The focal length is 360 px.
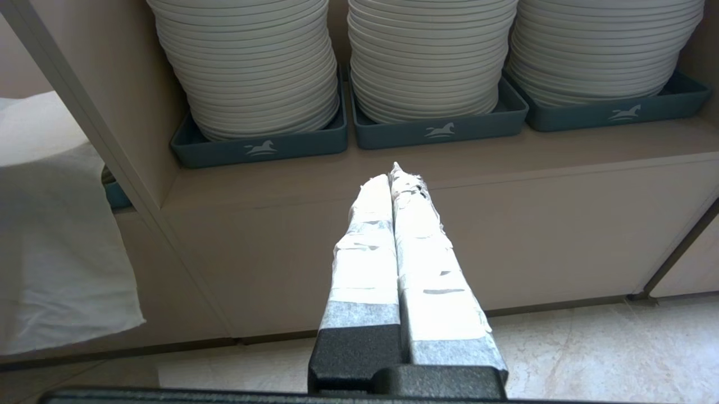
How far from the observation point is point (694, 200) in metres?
0.547

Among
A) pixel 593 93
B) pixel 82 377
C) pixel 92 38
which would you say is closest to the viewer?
pixel 92 38

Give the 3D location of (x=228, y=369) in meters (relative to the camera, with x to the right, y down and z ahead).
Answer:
(-0.268, 0.334, 0.723)

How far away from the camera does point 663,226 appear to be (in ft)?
1.926

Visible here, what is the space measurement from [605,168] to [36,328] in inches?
33.31

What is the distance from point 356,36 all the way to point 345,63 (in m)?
0.137

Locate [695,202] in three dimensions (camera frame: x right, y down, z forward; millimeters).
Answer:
(518, -3, 551)

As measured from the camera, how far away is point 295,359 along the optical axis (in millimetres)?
726

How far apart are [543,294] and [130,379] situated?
85.1 cm

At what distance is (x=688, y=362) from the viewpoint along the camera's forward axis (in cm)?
67.2

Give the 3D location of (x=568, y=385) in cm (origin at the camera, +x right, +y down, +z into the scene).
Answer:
(38.2, 33.6, 65.8)

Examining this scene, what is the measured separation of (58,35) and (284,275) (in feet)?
1.339

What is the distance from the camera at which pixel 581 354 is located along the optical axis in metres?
0.692

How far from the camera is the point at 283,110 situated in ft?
1.655

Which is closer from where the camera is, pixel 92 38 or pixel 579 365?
pixel 92 38

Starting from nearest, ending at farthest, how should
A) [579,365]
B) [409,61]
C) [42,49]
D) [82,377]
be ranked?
[42,49], [409,61], [579,365], [82,377]

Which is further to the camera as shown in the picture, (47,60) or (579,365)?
(579,365)

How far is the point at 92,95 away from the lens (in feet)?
1.222

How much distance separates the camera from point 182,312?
2.130ft

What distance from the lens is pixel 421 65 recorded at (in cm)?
47.3

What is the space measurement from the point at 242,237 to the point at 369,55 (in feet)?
1.029

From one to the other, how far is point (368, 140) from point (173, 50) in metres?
0.284

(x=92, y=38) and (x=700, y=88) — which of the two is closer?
(x=92, y=38)
